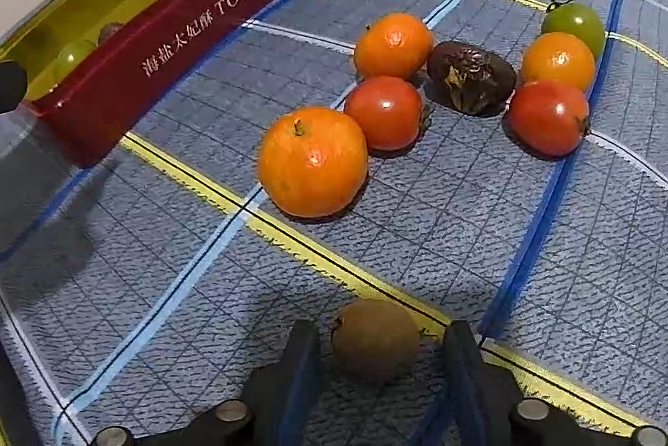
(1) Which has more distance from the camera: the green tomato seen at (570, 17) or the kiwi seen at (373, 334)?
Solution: the green tomato
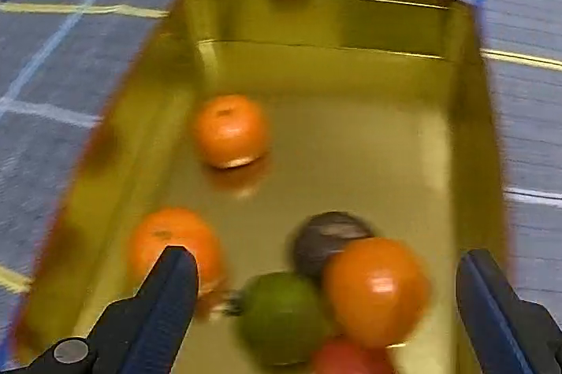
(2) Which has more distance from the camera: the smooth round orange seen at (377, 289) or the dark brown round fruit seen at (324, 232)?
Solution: the dark brown round fruit
